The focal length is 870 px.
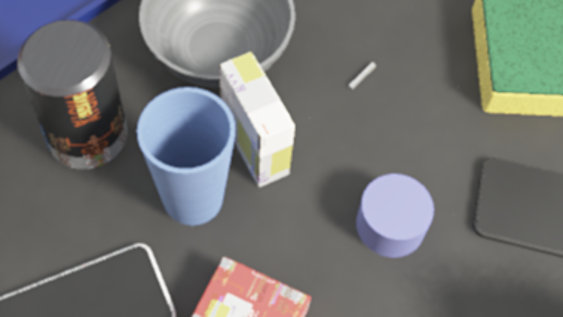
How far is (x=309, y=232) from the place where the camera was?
69.0cm

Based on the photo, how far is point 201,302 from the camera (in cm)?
63.0

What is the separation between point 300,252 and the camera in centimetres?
68.2

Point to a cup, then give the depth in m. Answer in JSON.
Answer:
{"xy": [186, 143], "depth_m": 0.668}

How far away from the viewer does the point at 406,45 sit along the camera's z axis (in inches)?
30.55

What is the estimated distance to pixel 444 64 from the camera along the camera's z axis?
0.768 metres

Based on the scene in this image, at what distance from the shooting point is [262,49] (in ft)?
2.479

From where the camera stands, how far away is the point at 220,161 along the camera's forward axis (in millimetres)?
592
